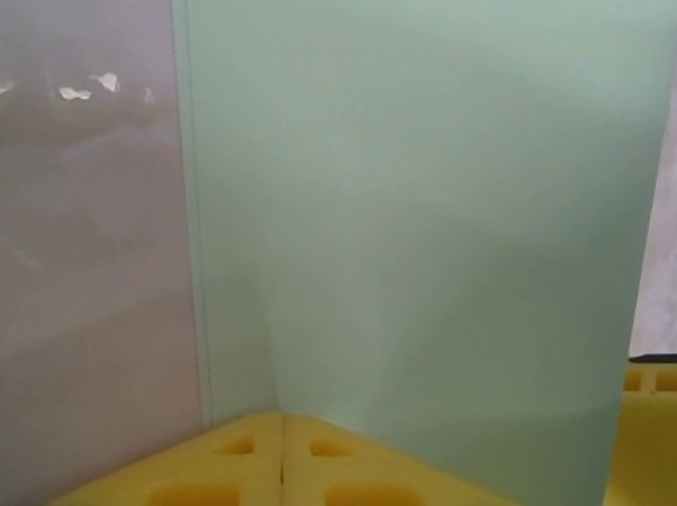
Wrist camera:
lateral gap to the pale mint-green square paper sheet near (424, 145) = right by 19 mm
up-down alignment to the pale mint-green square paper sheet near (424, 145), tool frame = up by 43 mm
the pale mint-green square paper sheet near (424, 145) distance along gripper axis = 12 mm
